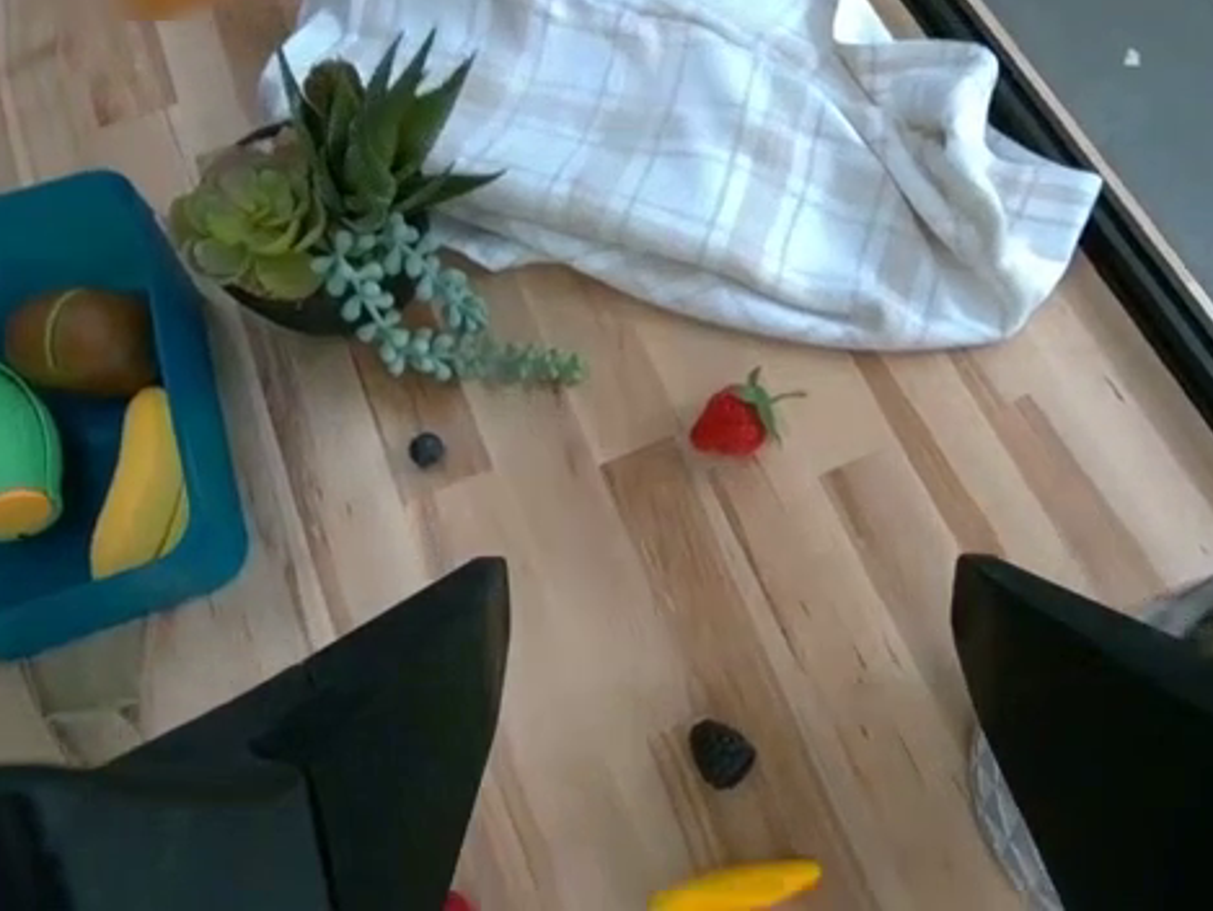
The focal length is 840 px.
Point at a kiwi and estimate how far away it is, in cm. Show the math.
Pixel: (78, 337)
Edge pixels: (81, 288), (81, 392)
Apparent size = 392 - 288 = 104 px
Actual size ≈ 4.4 cm
Distance from the camera = focal length * actual size / apparent size = 840 * 4.4 / 104 = 35.5 cm
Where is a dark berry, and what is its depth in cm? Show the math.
Pixel: (720, 751)
Edge pixels: (691, 725), (743, 777)
Apparent size = sqrt((743 - 691)^2 + (777 - 725)^2) = 74 px
Actual size ≈ 2.8 cm
Distance from the camera = focal length * actual size / apparent size = 840 * 2.8 / 74 = 31.8 cm
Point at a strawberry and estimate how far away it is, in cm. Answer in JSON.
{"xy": [728, 420], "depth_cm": 37.1}
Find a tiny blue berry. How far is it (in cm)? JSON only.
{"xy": [422, 451], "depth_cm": 37.7}
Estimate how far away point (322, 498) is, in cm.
37.9
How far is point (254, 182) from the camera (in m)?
0.344
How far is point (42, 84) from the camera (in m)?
0.460
